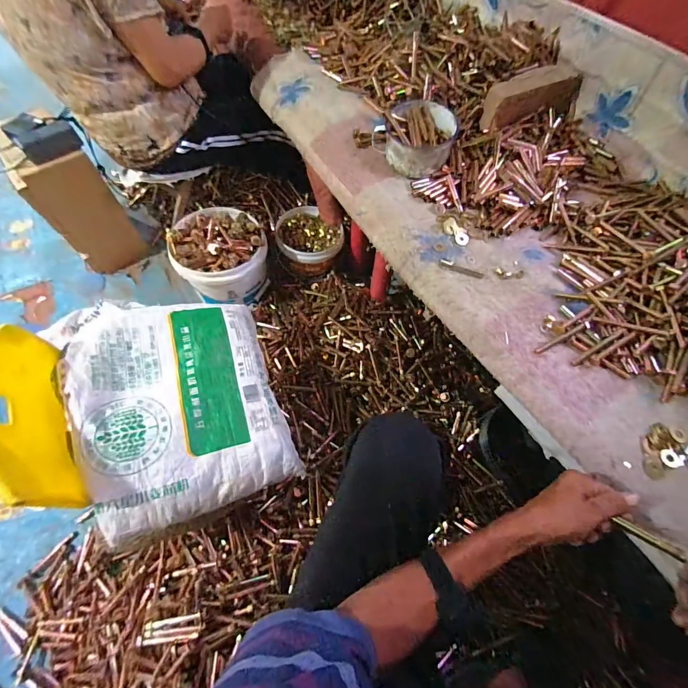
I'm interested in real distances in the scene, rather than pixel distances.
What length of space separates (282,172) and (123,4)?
0.60 metres

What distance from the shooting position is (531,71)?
760 millimetres

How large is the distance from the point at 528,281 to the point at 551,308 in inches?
2.50

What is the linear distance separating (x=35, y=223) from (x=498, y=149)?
1.72 meters

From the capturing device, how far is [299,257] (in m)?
1.08

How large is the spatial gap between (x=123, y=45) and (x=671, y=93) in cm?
119.2

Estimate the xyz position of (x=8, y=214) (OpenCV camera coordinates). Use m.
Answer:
(-1.339, -0.516, 1.423)

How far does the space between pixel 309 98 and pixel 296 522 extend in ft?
3.40

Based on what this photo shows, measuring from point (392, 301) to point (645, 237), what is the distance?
62.9 cm

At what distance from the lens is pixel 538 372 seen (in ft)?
1.72

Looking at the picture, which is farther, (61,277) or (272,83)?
(61,277)

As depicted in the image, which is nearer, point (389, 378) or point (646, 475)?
point (646, 475)

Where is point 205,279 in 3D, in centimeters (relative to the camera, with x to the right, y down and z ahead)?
(-38.2, -17.9, 96.5)

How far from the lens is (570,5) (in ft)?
2.53

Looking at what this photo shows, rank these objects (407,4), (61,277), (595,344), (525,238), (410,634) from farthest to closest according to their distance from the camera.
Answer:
(61,277) → (407,4) → (525,238) → (595,344) → (410,634)

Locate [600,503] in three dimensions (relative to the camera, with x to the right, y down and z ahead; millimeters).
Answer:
(290, 181, 373)

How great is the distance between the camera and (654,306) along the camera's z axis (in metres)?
0.55

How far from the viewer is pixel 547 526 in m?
0.37

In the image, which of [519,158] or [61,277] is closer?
[519,158]

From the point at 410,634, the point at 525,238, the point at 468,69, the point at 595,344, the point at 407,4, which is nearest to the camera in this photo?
the point at 410,634

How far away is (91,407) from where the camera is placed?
0.59 meters

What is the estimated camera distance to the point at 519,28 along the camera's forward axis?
0.86m

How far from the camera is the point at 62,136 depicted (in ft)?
3.14
